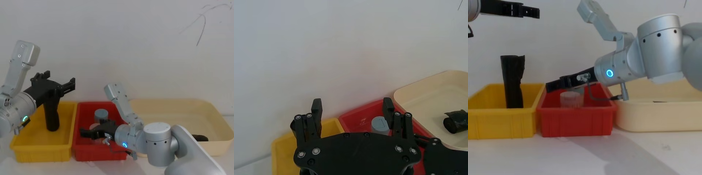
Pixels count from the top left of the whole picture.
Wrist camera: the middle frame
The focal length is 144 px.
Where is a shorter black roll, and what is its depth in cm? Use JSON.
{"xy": [455, 122], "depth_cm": 43.2}
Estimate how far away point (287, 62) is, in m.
0.307
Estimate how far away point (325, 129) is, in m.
0.426
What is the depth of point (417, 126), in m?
0.385
